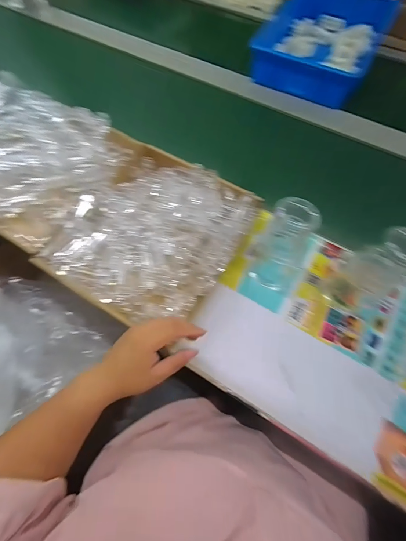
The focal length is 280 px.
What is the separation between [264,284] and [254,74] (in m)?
0.687

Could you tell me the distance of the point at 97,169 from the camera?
1.823 ft

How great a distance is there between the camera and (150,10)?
1225mm

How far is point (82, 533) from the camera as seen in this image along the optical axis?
221mm

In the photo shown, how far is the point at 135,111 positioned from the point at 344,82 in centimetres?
61.3

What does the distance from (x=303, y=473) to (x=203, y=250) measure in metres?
0.429

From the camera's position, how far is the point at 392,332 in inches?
18.37

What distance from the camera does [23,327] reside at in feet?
2.044

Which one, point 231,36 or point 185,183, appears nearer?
point 185,183

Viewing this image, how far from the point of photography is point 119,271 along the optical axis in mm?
470

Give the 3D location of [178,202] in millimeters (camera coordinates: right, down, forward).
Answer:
(-43, -123, 508)

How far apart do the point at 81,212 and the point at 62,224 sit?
38 millimetres

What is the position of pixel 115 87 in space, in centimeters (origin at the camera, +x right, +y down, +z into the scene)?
(-27.7, -58.0, 89.7)

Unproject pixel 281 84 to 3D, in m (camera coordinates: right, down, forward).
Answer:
(0.224, -0.531, 0.809)

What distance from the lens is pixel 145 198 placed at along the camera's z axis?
1.703 ft

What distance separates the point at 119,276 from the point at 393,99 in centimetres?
132.8

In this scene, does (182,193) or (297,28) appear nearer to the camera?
(182,193)

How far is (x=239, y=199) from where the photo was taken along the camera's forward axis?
0.504 meters

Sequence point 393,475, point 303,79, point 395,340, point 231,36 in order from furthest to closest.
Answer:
point 231,36, point 303,79, point 395,340, point 393,475

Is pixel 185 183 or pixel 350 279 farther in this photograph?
pixel 185 183

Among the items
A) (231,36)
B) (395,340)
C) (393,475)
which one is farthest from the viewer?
(231,36)

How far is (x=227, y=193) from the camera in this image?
0.513 meters

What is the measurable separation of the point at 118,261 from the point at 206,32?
1273 millimetres
